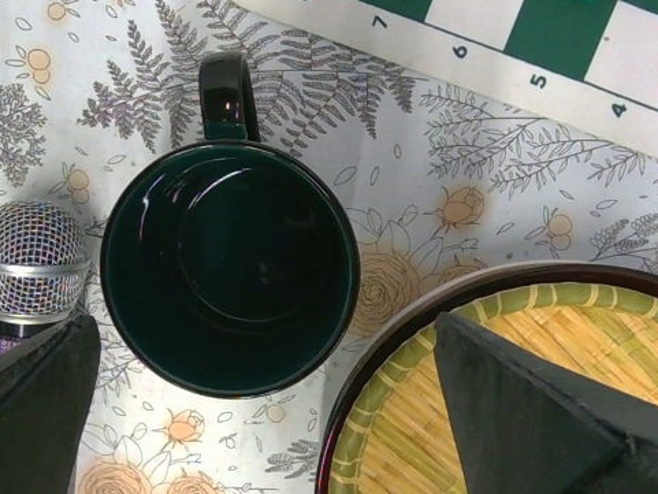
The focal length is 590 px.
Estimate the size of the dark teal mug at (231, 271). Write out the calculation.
Physical size ≈ 8.9 cm
Edge pixels: (157, 159), (301, 378)
Size in the image = √((301 - 157)² + (378 - 159)²) = 262 px
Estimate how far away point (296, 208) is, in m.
0.274
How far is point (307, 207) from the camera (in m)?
0.273
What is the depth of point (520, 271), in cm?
23.5
